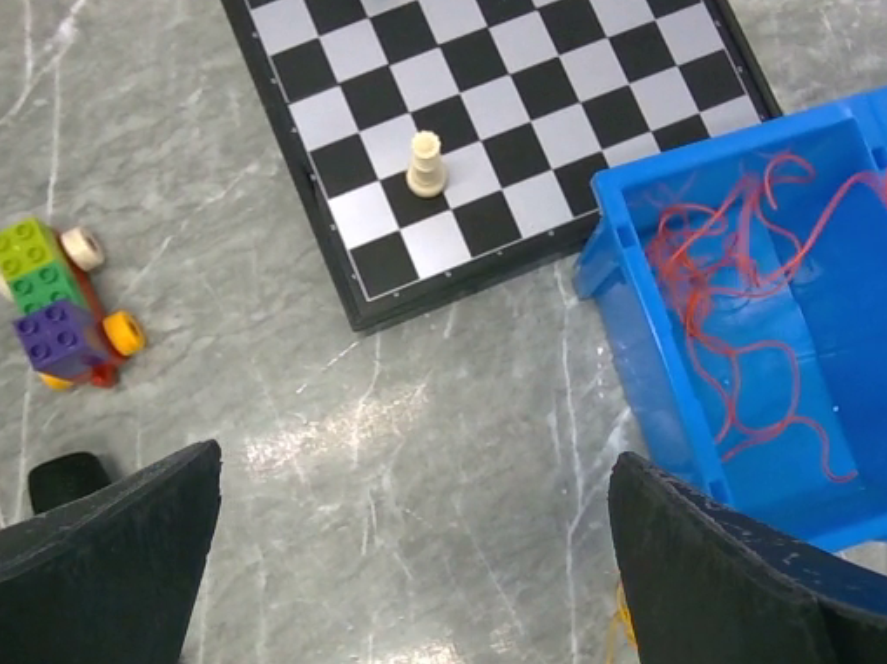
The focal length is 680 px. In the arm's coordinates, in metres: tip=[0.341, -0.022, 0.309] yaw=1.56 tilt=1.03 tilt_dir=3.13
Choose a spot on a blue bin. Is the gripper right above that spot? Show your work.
Blue bin: at (886, 335)
Where the gripper would land: (432, 480)
Gap right in the picture ≈ 0.255 m
Gap up in the picture ≈ 0.083 m
Picture right, in the arm's axes = (cos(yaw), sin(yaw)) = (cos(1.56), sin(1.56)) = (0.011, 1.000)
Picture up, in the arm's axes = (-sin(yaw), cos(yaw)) = (-1.000, 0.011)
Move = gap right × picture right + gap up × picture up = 0.255 × (0.011, 1.000) + 0.083 × (-1.000, 0.011) = (-0.080, 0.256) m
New position = tip + move = (0.341, -0.022) + (-0.080, 0.256) = (0.261, 0.234) m
Length of the move = √((-0.080)² + 0.256²) = 0.268 m
Lined up (within 0.02 m)? 0.268 ≥ 0.02, so no
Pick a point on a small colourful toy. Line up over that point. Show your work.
Small colourful toy: at (77, 344)
Where the gripper would land: (432, 480)
Gap right in the picture ≈ -0.201 m
Gap up in the picture ≈ 0.071 m
Picture right, in the arm's axes = (cos(yaw), sin(yaw)) = (cos(1.56), sin(1.56)) = (0.011, 1.000)
Picture up, in the arm's axes = (-sin(yaw), cos(yaw)) = (-1.000, 0.011)
Move = gap right × picture right + gap up × picture up = -0.201 × (0.011, 1.000) + 0.071 × (-1.000, 0.011) = (-0.073, -0.200) m
New position = tip + move = (0.341, -0.022) + (-0.073, -0.200) = (0.268, -0.222) m
Length of the move = √((-0.073)² + (-0.200)²) = 0.213 m
Lined up already (within 0.02 m)? 0.213 ≥ 0.02, so no
